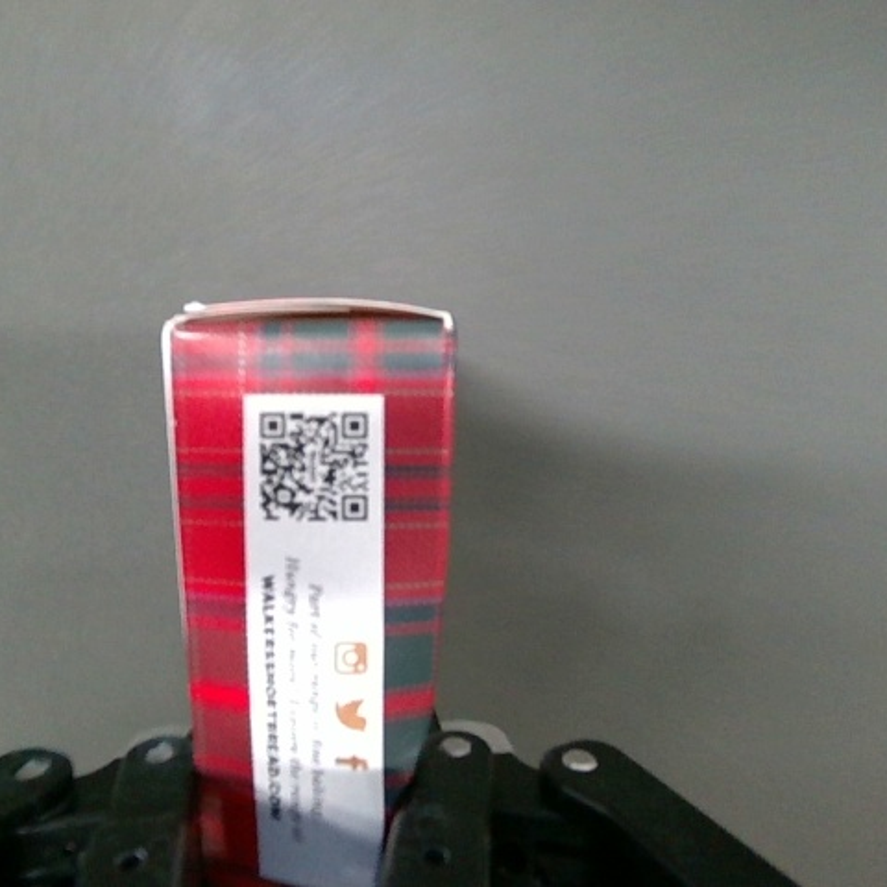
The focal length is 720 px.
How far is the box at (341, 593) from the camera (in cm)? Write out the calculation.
Real size ≈ 3.9 cm
Endpoints: (182, 593), (444, 593)
Size in the image = 444 - 182 = 262 px
Depth = focal length · real size / size in the image = 720 · 3.9 / 262 = 10.7 cm
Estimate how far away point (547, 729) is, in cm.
25.6
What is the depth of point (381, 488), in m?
0.101
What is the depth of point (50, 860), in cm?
10.2
